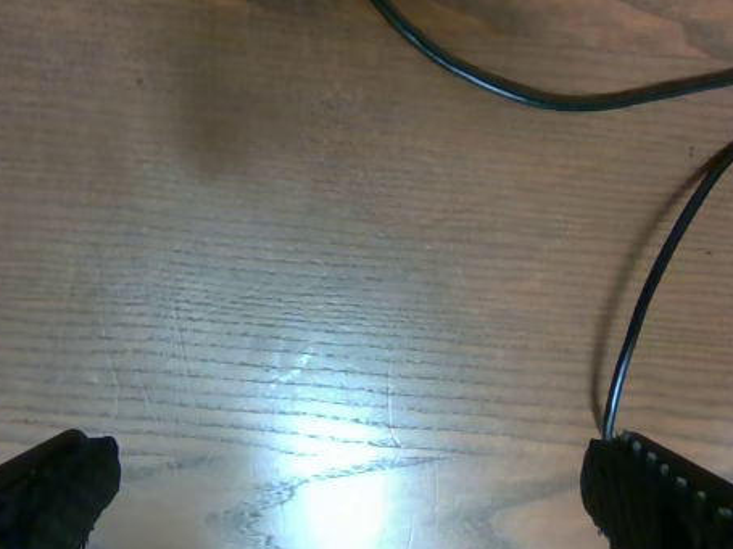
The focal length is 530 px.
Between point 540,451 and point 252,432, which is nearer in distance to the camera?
point 252,432

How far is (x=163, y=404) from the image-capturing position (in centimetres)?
21.8

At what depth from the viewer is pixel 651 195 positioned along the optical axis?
0.730 ft

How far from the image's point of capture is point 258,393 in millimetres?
222

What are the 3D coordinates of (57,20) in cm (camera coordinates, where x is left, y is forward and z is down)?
(10.6, 17.6, -8.7)

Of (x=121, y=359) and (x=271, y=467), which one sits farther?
(x=271, y=467)

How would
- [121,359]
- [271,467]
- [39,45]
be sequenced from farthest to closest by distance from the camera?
[271,467] → [121,359] → [39,45]

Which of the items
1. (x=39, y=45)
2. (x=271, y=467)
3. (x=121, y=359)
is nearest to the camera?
(x=39, y=45)

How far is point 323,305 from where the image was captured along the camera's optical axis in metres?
0.216

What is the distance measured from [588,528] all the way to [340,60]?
25.2 cm

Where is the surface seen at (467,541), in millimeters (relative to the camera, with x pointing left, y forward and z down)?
(-50, 258, 132)

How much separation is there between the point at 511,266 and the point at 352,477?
0.119 metres

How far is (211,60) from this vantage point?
18.6 centimetres

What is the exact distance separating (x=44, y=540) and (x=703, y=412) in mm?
279

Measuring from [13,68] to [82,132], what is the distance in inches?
1.18

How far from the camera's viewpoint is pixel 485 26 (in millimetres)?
196

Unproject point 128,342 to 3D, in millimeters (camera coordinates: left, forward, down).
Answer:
(97, 209, 27)

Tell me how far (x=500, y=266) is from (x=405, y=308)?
0.044 m

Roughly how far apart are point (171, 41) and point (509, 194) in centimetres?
14.0

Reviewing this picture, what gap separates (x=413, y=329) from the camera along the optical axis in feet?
0.734

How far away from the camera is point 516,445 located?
9.69 inches

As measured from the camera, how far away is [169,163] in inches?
7.60
